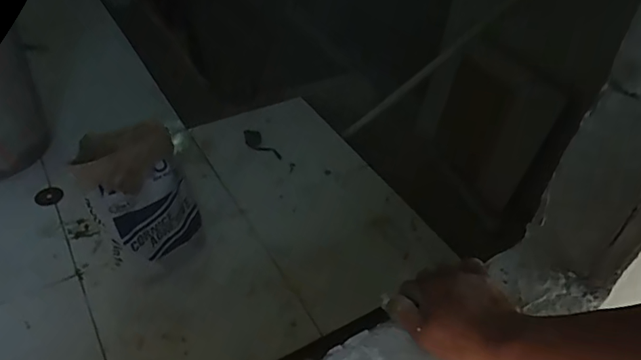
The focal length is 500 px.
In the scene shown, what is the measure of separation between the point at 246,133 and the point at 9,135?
32.27 inches

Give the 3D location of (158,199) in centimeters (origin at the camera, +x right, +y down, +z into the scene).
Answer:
(-42.1, 5.0, 129.1)

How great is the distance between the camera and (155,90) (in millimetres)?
2335

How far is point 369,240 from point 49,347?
102.5cm

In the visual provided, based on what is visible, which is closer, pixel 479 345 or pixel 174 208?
pixel 479 345

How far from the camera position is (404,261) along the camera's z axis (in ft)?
5.590

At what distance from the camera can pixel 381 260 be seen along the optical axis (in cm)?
174.3

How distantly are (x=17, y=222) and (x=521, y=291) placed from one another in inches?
65.58

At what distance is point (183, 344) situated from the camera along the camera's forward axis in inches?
51.80

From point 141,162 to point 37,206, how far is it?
632 millimetres

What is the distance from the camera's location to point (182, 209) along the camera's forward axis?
4.530ft

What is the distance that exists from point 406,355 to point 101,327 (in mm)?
1137

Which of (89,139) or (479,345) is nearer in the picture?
(479,345)

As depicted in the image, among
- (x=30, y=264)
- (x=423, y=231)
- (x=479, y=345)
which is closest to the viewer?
(x=479, y=345)

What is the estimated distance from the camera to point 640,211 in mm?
435

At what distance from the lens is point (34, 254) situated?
155.1 centimetres

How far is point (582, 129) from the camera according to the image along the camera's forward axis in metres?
0.439

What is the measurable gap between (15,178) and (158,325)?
83.3 centimetres

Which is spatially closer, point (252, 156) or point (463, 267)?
point (463, 267)

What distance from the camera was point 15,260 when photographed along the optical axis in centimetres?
153.4

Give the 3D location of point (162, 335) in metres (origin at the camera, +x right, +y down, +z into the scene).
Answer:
(-0.422, 0.415, 1.328)

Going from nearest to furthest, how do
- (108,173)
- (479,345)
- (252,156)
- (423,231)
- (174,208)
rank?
(479,345) → (108,173) → (174,208) → (423,231) → (252,156)

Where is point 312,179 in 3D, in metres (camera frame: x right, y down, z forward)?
(-0.033, -0.001, 1.911)
